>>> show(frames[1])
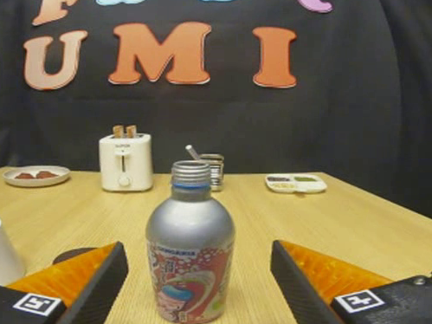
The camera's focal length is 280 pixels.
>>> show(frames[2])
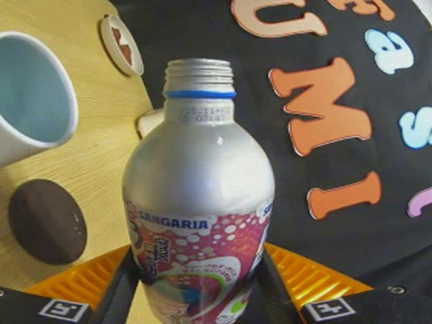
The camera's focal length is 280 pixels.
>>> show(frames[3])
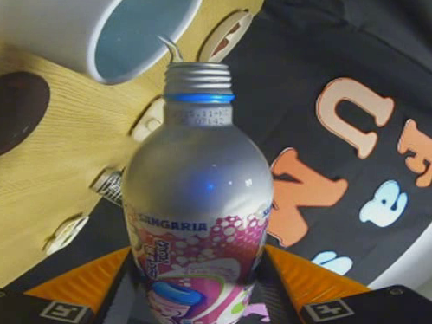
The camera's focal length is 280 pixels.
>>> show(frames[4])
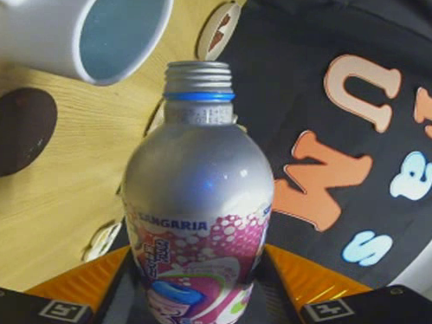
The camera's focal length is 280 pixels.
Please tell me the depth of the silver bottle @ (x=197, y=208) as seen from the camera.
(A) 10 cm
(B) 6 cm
(A)
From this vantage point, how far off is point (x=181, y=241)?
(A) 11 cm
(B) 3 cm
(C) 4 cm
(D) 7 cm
(A)
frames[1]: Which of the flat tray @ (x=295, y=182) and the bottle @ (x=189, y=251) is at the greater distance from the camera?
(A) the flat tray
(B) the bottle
(A)
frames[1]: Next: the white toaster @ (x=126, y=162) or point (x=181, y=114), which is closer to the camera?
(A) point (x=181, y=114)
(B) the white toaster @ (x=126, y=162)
(B)
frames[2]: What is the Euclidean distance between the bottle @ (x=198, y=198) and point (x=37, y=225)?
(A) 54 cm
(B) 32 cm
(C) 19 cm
(C)
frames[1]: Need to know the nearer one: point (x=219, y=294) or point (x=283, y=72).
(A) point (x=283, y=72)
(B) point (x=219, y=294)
(B)
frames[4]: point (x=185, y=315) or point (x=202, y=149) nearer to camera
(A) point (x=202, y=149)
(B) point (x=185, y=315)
(A)
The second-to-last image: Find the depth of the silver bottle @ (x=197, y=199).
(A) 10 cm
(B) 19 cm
(A)
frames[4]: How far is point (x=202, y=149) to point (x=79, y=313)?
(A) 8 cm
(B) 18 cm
(A)
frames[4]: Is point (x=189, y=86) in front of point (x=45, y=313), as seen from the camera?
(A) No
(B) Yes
(A)
